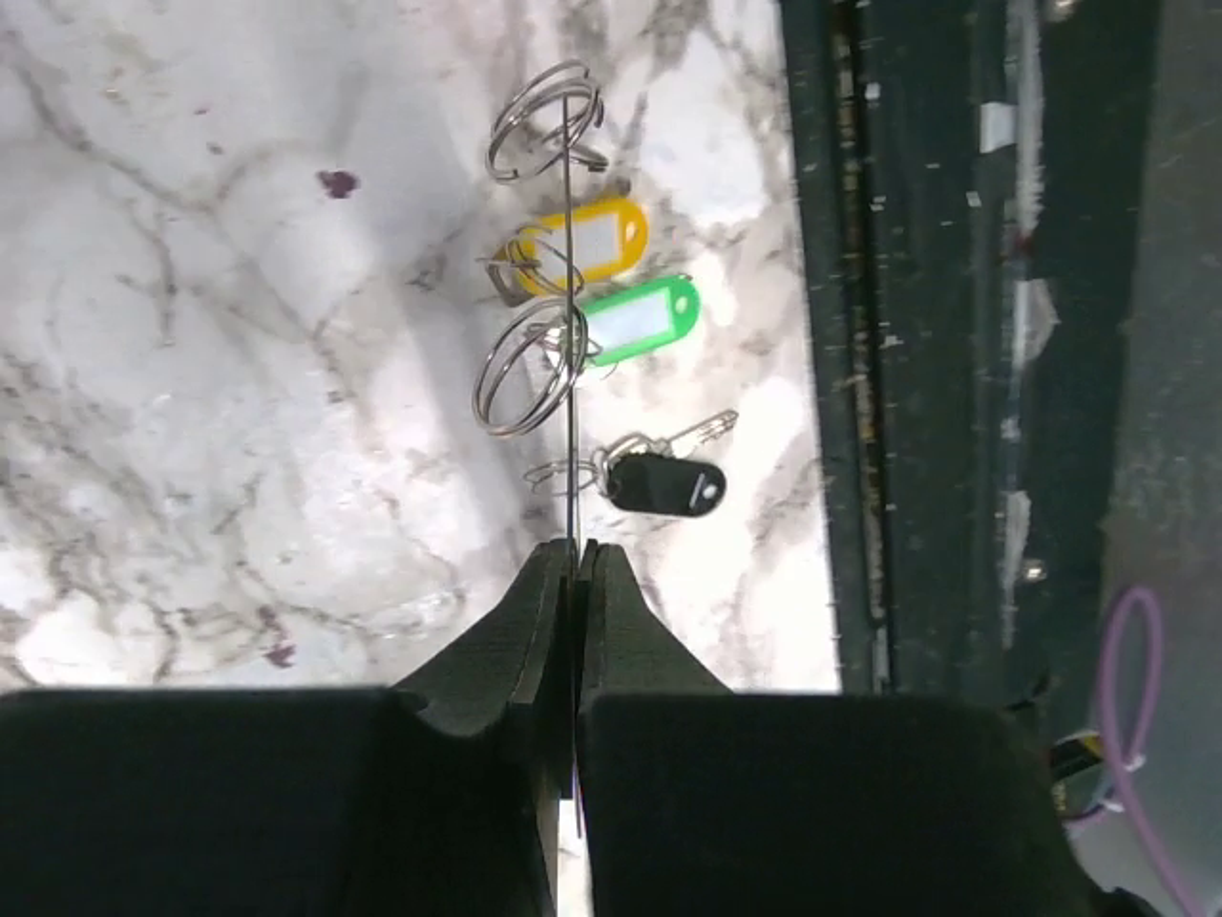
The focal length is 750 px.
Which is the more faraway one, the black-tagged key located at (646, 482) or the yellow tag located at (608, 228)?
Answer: black-tagged key
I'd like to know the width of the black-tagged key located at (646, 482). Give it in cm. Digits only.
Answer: 2.2
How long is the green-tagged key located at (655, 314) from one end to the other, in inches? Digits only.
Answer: 1.5
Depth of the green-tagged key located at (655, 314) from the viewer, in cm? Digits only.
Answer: 24.6
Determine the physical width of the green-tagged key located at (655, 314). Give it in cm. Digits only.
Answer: 2.1
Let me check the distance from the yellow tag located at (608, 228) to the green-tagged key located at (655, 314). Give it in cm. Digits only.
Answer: 3.2
